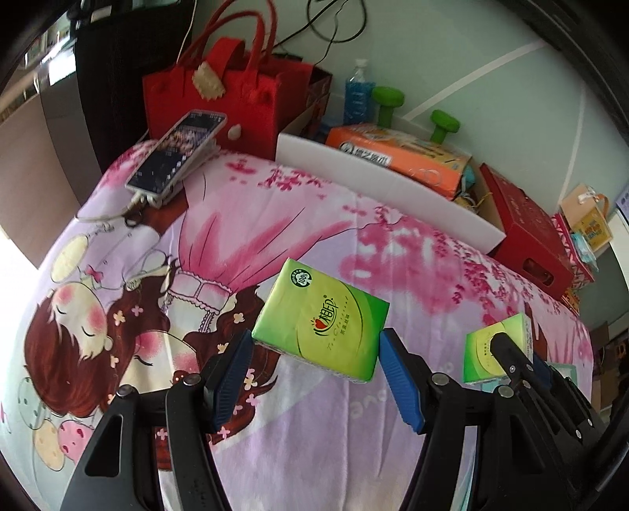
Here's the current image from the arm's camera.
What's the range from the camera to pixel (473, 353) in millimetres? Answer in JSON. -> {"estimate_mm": 161}
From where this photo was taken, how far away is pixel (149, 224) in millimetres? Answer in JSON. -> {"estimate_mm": 227}
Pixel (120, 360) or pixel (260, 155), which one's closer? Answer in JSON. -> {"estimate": "pixel (120, 360)"}
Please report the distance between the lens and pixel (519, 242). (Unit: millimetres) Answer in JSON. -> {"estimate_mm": 360}
